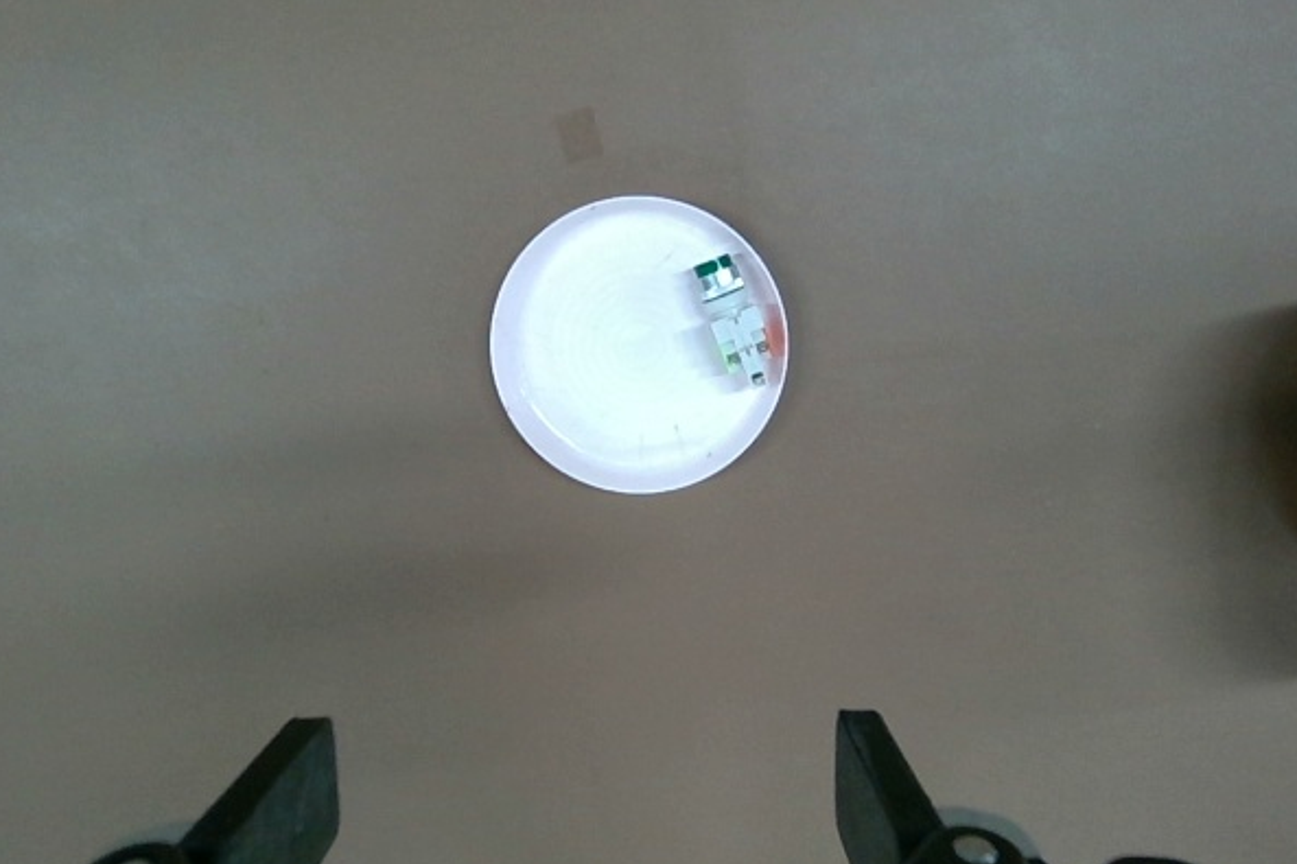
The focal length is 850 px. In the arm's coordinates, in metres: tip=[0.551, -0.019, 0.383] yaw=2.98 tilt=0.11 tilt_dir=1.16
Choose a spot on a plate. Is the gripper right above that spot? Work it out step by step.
Plate: pixel (611, 379)
Spot straight below the gripper: (645, 391)
Offset right in the picture ~ -0.022 m
Offset up in the picture ~ 0.009 m
Picture right, in the arm's axes = (cos(yaw), sin(yaw)) = (cos(2.98), sin(2.98)) = (-0.987, 0.161)
Picture up, in the arm's axes = (-sin(yaw), cos(yaw)) = (-0.161, -0.987)
Move = offset right * picture right + offset up * picture up = -0.022 * (-0.987, 0.161) + 0.009 * (-0.161, -0.987) = (0.020, -0.012) m
Target = tip + move = (0.551, -0.019) + (0.020, -0.012) = (0.571, -0.031) m
Length of the move = sqrt(0.020**2 + (-0.012)**2) = 0.023 m
Lined up (within 0.02 m)? 0.023 >= 0.02, so no
